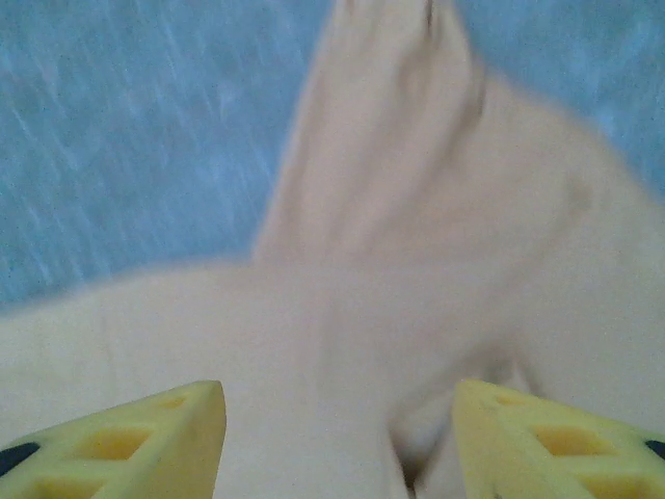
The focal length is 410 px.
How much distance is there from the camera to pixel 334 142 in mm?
214

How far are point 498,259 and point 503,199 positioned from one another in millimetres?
28

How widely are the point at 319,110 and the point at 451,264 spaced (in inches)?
4.15

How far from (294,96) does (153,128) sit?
95 mm

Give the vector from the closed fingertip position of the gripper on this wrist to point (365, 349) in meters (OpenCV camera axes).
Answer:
(0.014, 0.018, 0.115)

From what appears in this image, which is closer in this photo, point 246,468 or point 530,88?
point 530,88

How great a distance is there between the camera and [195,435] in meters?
0.08

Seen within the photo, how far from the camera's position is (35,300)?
0.28 meters

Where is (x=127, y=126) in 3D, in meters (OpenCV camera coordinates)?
(-0.132, -0.076, 0.255)

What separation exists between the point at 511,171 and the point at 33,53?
32.0 centimetres

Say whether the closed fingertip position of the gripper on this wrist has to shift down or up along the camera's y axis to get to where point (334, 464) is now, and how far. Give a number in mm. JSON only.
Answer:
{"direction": "down", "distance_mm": 80}

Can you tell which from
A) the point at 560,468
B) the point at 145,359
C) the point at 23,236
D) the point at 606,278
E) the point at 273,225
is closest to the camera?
the point at 560,468

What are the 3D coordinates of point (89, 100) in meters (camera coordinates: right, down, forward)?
(-0.162, -0.096, 0.264)

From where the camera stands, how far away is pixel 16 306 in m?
0.28

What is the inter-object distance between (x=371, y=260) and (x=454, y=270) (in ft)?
0.14

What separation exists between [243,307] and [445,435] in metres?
0.12

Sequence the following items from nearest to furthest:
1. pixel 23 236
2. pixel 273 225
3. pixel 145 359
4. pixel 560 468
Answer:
pixel 560 468, pixel 273 225, pixel 145 359, pixel 23 236

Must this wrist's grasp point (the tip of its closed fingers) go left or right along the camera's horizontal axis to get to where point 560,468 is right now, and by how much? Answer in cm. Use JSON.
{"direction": "right", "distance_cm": 3.1}

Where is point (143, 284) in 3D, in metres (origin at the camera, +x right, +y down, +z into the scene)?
(-0.120, 0.024, 0.251)

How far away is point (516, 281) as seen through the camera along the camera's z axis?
0.614ft

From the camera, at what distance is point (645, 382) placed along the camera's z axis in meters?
0.17

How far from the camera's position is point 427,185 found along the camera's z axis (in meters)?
0.20

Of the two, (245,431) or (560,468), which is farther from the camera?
(245,431)

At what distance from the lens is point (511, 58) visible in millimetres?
188

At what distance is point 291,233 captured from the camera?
0.22 m

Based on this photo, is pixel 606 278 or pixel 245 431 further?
pixel 245 431

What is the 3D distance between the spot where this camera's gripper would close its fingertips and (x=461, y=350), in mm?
118
